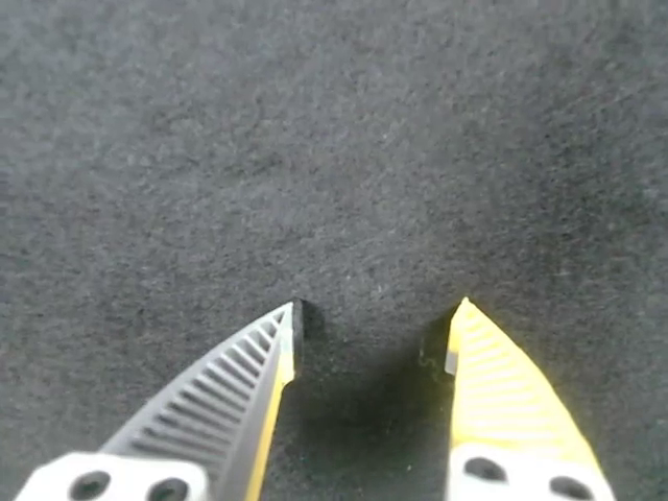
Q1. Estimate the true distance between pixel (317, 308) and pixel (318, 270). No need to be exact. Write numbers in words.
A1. One centimetre.

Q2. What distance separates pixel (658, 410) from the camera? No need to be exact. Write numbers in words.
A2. Thirteen centimetres.

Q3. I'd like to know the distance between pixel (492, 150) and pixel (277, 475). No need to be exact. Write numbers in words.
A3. Ten centimetres.

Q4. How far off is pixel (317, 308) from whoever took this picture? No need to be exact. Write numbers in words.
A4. Twelve centimetres.

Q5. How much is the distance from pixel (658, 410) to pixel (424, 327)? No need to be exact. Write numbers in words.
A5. Seven centimetres.

